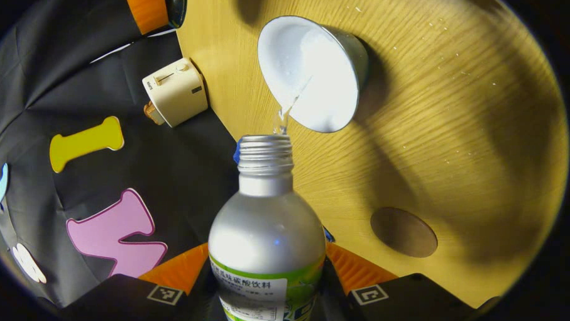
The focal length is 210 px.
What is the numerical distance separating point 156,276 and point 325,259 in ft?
0.317

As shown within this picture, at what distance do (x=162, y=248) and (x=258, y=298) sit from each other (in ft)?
1.265

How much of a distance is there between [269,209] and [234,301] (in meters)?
0.065

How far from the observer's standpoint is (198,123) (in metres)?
0.535

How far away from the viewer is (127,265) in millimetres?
274

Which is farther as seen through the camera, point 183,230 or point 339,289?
point 183,230

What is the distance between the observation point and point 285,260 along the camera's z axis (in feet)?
0.251

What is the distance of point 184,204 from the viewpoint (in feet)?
1.349

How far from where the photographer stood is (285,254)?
0.253 feet

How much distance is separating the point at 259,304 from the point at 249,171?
0.254ft

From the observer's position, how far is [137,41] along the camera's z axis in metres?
0.424

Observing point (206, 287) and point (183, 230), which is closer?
point (206, 287)

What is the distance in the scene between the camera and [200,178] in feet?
1.503

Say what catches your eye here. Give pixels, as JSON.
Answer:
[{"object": "teacup", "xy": [313, 73]}, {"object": "water bottle", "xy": [266, 257]}]

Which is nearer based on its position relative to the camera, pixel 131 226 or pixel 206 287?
pixel 206 287

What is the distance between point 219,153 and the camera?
1.667 feet

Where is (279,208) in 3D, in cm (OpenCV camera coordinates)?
(-0.2, 2.4, 8.7)

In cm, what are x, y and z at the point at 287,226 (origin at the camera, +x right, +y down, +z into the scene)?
(0.1, 3.3, 8.3)
